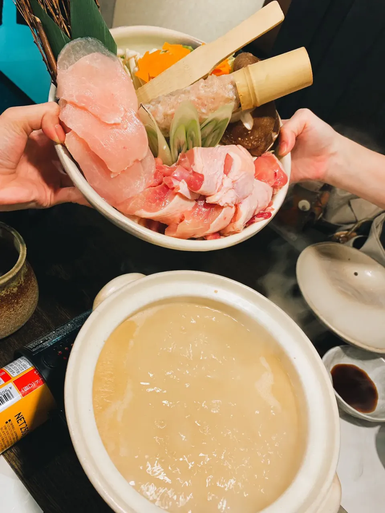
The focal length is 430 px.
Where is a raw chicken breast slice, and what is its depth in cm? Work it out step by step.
Pixel: (103, 174)
Endpoints: (65, 143), (144, 188)
Apparent span = √((144 - 65)² + (188 - 143)²) = 91 px
Real span ≈ 9.1 cm
Distance from the camera = focal length × real span / apparent span = 430 × 9.1 / 91 = 43.0 cm
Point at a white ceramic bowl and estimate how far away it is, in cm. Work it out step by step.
Pixel: (118, 219)
Endpoints: (116, 28), (186, 250)
Apparent span = √((186 - 116)² + (250 - 28)²) = 233 px
Real span ≈ 24.5 cm
Distance from the camera = focal length × real span / apparent span = 430 × 24.5 / 233 = 45.2 cm
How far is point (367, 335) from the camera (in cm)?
63.2
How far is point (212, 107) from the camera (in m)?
0.465
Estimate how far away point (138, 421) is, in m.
0.377
